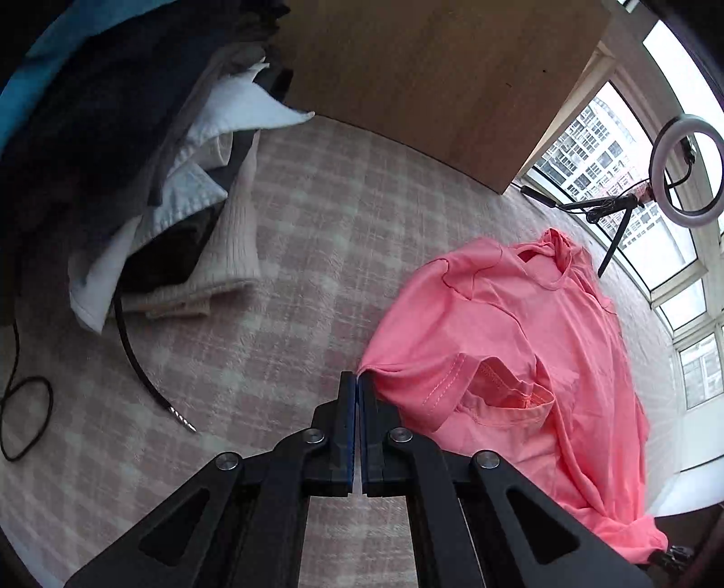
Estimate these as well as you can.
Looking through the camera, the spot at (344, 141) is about 0.225 m away.
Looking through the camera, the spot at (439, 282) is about 0.176 m away.
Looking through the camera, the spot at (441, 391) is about 0.127 m away.
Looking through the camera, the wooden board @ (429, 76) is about 0.225 m away.
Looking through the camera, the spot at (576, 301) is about 0.250 m away.
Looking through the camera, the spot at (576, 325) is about 0.227 m away.
